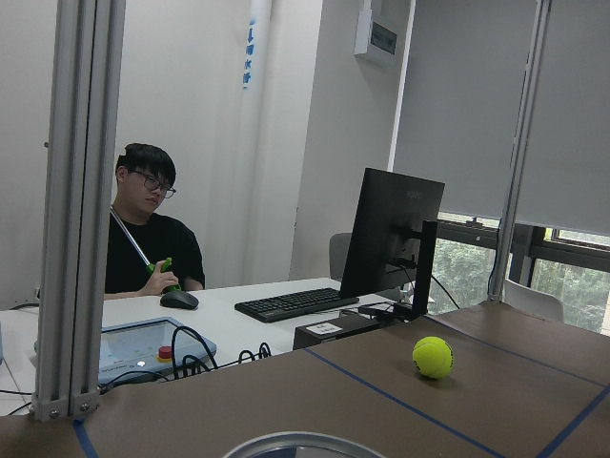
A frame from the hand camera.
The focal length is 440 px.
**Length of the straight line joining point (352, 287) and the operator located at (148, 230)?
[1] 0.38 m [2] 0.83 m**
[2] 0.83 m

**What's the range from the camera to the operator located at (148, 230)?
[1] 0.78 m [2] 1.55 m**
[2] 1.55 m

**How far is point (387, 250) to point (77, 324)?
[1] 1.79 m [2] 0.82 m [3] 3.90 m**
[2] 0.82 m

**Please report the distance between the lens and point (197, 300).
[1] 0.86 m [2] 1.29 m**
[2] 1.29 m

